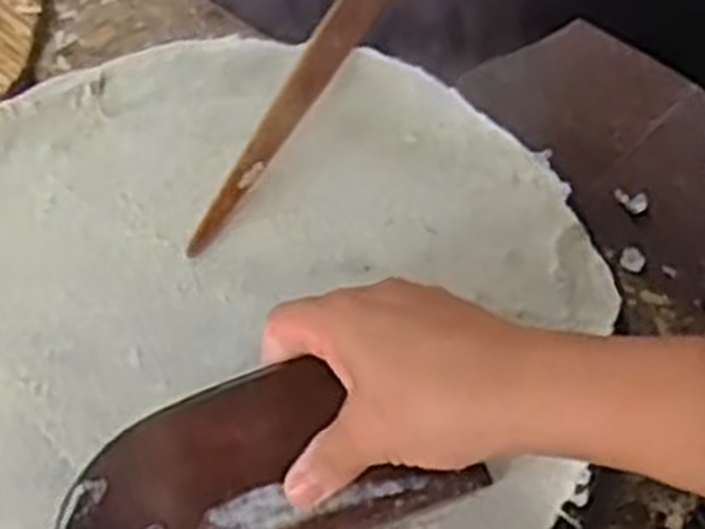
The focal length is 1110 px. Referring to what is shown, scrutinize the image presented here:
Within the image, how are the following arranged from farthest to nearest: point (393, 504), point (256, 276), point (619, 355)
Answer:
point (256, 276), point (393, 504), point (619, 355)

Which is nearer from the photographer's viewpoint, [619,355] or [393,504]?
[619,355]

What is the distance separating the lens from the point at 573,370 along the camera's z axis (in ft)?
1.199

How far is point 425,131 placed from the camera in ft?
1.886

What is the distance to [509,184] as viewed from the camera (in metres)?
0.552

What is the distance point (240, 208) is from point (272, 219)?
16 mm

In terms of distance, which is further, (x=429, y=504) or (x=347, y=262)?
(x=347, y=262)

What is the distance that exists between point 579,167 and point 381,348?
100.1cm

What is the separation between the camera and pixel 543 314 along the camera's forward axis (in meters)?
0.509

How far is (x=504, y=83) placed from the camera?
138.8cm

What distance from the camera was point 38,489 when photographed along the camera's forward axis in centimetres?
46.2

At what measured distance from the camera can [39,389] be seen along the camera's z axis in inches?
19.24

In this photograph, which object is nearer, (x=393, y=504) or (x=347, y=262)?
(x=393, y=504)

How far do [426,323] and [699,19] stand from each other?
47.6 centimetres

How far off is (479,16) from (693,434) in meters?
0.602

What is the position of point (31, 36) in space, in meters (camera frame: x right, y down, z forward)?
(-0.232, -0.165, 0.826)

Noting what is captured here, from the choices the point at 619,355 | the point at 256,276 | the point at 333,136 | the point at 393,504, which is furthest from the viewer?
the point at 333,136

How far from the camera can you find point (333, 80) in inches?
22.61

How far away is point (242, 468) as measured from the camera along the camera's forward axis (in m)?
0.434

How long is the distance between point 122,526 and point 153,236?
157 millimetres

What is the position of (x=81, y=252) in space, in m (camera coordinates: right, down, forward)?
(-0.128, -0.006, 0.533)

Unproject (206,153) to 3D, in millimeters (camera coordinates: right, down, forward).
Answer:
(-73, -55, 566)

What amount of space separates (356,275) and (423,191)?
0.062m
